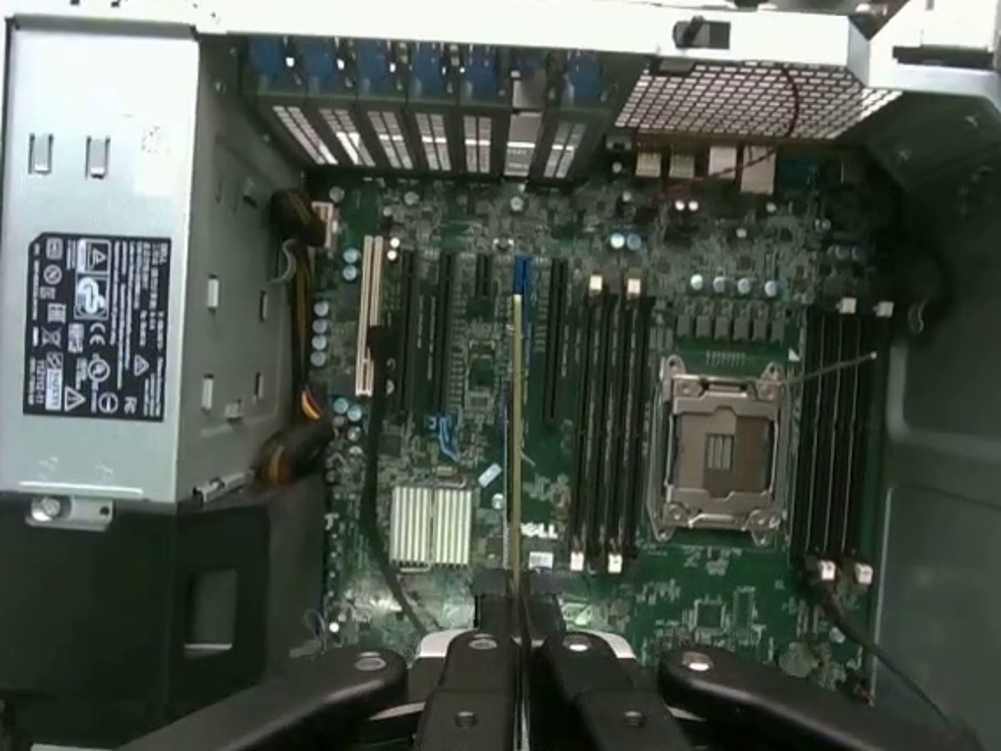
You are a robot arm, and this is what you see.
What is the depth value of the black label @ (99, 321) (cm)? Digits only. 23.9
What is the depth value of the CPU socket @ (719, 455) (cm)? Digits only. 38.2
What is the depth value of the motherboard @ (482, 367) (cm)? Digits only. 38.5
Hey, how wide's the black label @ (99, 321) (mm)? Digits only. 49
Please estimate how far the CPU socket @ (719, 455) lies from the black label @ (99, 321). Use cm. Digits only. 30.8
